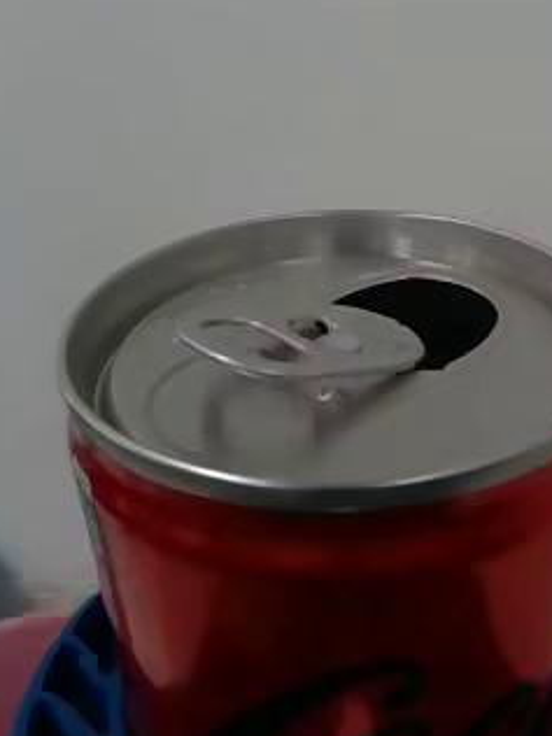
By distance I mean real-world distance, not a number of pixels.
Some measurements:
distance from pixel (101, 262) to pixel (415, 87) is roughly 13cm
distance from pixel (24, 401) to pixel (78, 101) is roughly 13cm
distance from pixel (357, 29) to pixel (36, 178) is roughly 13cm
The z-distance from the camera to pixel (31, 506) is 41cm.
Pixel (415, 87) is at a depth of 26cm.
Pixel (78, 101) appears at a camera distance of 31cm.
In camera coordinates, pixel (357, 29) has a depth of 27cm.
